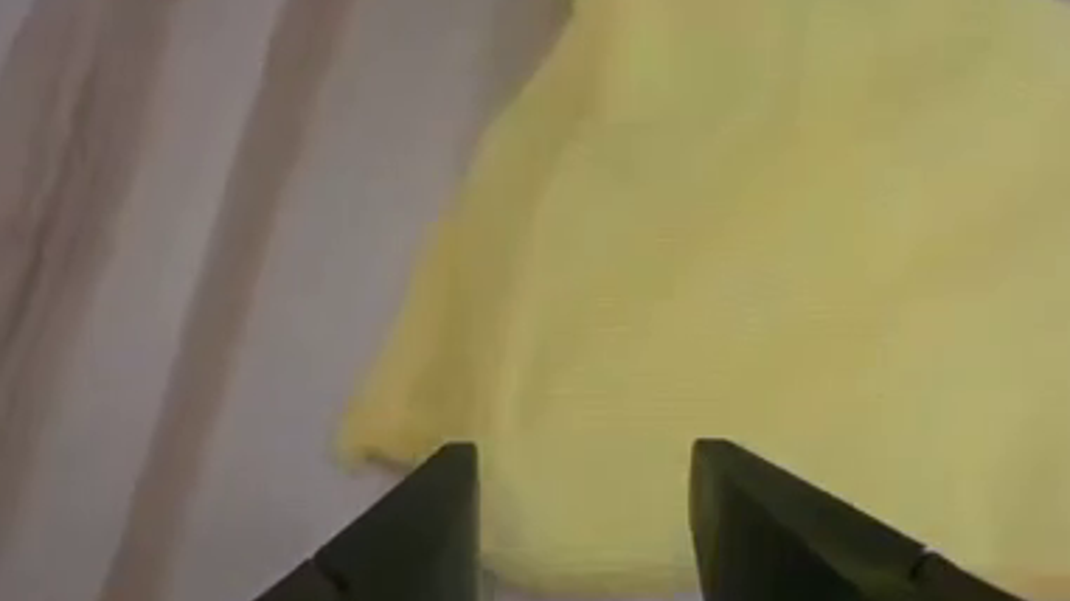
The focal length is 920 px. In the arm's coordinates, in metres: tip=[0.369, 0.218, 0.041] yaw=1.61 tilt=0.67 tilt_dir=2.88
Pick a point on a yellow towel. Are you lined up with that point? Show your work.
Yellow towel: pixel (897, 226)
Going straight down, the gripper lands at: (486, 499)
Offset right in the image ≈ 0.088 m
Offset up in the image ≈ 0.059 m
Image right, in the arm's axes = (cos(yaw), sin(yaw)) = (cos(1.61), sin(1.61)) = (-0.039, 0.999)
Image up, in the arm's axes = (-sin(yaw), cos(yaw)) = (-0.999, -0.039)
Move = offset right · image right + offset up · image up = 0.088 · (-0.039, 0.999) + 0.059 · (-0.999, -0.039) = (-0.062, 0.086) m
New position = tip + move = (0.369, 0.218) + (-0.062, 0.086) = (0.307, 0.304) m
Length of the move = √((-0.062)² + 0.086²) = 0.106 m
Lined up (within 0.02 m)? 0.106 ≥ 0.02, so no
